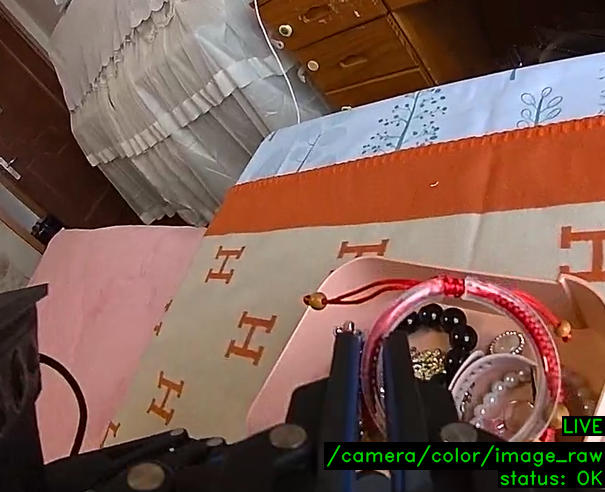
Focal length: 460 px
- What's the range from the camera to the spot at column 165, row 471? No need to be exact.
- 7 centimetres
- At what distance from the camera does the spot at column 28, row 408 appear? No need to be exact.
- 13 centimetres
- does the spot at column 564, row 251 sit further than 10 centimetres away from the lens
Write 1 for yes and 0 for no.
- 1
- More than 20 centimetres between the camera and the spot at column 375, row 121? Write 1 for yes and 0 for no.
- 1
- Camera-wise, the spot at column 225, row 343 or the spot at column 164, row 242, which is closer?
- The spot at column 225, row 343
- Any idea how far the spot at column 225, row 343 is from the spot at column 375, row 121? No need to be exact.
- 26 centimetres
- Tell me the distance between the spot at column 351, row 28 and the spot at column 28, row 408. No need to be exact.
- 105 centimetres
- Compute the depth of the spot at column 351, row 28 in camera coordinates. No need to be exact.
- 99 centimetres
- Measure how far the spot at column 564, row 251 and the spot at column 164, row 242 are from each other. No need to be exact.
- 86 centimetres
